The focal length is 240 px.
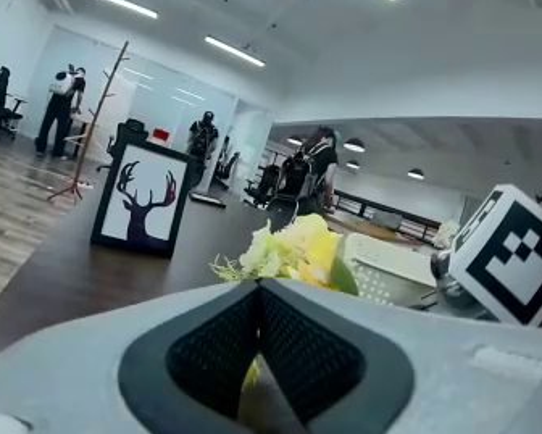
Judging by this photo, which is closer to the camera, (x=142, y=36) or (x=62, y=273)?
(x=62, y=273)

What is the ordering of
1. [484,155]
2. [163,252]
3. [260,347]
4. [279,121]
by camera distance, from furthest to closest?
[279,121]
[484,155]
[163,252]
[260,347]

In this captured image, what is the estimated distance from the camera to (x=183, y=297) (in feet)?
0.318

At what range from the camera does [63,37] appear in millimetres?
2963

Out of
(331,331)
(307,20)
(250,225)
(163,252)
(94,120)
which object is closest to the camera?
(331,331)

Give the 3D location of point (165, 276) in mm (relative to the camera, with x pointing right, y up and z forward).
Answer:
(-173, -104, 393)

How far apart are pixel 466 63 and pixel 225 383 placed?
3.393 m

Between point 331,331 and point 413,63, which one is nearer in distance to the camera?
point 331,331

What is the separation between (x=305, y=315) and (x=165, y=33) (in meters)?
5.684

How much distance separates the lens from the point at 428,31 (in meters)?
2.292

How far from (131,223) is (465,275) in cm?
47.1

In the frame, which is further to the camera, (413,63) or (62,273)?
(413,63)

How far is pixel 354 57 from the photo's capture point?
11.112 ft

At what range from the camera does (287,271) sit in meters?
0.213

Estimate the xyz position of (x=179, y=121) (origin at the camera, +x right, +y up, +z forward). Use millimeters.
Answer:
(-1849, 1864, 4442)

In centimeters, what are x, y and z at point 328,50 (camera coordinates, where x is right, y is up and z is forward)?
(115.3, 313.1, 391.0)

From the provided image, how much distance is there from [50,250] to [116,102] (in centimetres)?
486.4

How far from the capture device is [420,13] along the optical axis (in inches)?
86.44

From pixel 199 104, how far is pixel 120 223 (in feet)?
15.995

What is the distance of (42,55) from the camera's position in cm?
288.1

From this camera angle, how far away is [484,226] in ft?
0.407

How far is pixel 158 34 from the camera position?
375.8 centimetres

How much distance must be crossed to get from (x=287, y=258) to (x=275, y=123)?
17.755ft
